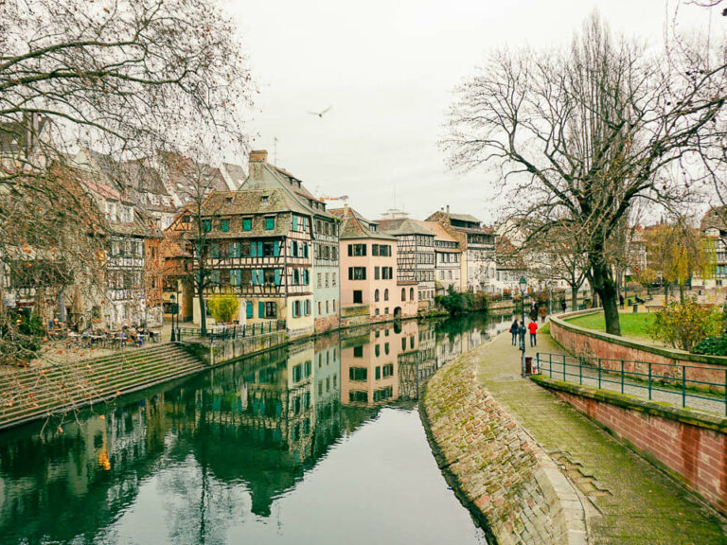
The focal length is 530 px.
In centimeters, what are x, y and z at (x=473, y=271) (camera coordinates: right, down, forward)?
(1532, -19, 7382)

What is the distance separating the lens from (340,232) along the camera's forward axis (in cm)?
5246

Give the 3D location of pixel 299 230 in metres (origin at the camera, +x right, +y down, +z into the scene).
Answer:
(-4.91, -3.22, 40.35)

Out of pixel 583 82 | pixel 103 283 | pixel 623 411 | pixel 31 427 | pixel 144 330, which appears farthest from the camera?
pixel 144 330

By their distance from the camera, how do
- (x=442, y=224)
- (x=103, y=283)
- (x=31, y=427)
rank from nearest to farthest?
(x=103, y=283), (x=31, y=427), (x=442, y=224)

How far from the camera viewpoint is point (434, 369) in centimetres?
2982

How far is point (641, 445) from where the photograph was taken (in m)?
11.6

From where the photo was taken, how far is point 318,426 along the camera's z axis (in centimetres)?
2019

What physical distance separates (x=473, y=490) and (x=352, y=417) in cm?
871

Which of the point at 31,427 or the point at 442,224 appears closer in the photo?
the point at 31,427

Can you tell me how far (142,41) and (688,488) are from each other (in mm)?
12145

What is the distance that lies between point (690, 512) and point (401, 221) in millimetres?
57319

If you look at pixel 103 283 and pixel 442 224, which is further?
pixel 442 224

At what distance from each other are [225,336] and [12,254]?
965 inches

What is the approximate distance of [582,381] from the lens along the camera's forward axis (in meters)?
15.7

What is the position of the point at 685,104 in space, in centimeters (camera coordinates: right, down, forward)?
(267, -139, 443)

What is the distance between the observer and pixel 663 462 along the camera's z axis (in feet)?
35.4

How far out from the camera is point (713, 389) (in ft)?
41.6

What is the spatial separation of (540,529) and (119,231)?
369 inches

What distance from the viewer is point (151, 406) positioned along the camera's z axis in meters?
22.0

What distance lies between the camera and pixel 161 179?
836cm

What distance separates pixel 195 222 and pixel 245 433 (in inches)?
885

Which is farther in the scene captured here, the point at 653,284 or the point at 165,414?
the point at 653,284
